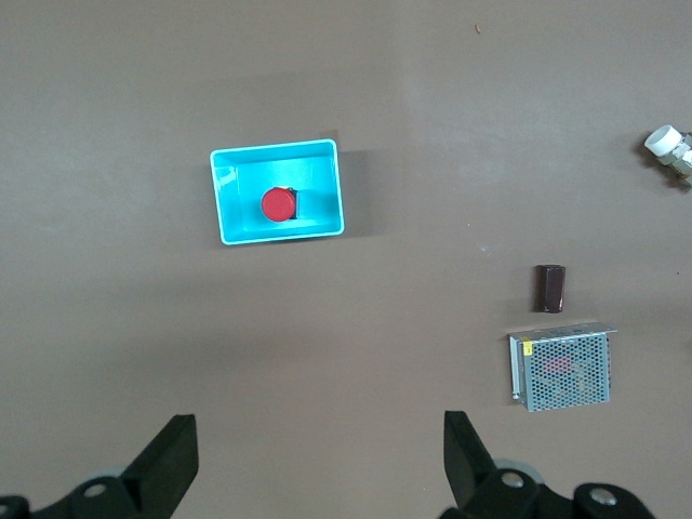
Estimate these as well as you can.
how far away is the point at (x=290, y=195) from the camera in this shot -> 18.6 in
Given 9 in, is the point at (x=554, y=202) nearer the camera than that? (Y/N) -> N
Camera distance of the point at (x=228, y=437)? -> 23.3 in
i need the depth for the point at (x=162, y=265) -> 21.9 in
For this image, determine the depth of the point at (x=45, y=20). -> 20.2 in
